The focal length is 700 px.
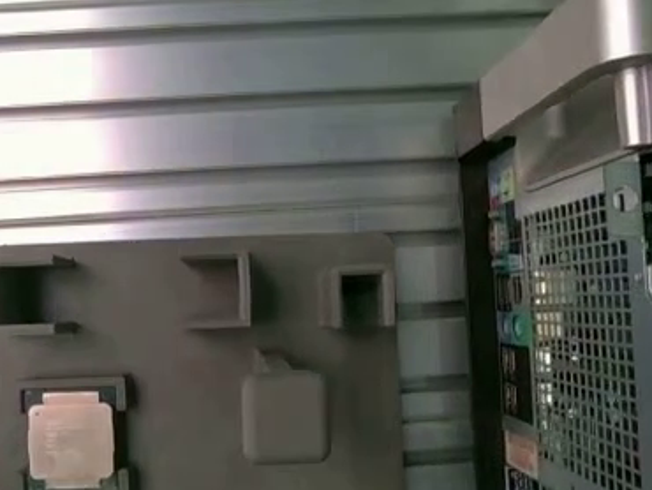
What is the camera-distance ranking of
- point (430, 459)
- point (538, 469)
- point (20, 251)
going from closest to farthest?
point (538, 469), point (20, 251), point (430, 459)

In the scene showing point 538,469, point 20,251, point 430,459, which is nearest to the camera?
point 538,469

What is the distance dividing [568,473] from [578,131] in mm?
140

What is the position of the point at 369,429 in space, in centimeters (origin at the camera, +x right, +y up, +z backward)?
(2.3, -9.8, -37.1)

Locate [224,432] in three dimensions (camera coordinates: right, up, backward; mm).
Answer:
(-54, -99, -361)

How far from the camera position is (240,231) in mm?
378

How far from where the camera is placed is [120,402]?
0.344m

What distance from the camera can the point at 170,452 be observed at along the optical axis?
356 millimetres

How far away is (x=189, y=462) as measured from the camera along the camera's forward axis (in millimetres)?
357

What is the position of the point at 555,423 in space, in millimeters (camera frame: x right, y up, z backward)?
(99, -77, -307)

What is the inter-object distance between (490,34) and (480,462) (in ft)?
0.762

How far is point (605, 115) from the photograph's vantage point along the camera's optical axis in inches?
10.09

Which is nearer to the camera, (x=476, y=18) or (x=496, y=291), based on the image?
(x=496, y=291)

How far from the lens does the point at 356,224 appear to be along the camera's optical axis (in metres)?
0.385

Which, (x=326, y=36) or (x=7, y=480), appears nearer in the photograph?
(x=7, y=480)

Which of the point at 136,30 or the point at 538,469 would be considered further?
the point at 136,30

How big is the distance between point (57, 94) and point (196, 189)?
0.301 ft

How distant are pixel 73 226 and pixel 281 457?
0.663 ft

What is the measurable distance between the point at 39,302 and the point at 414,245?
20.4cm

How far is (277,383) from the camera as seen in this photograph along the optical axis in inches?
9.05

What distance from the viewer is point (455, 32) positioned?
40.0cm

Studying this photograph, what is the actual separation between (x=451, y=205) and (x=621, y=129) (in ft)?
0.510

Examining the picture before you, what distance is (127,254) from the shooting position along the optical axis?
0.363m
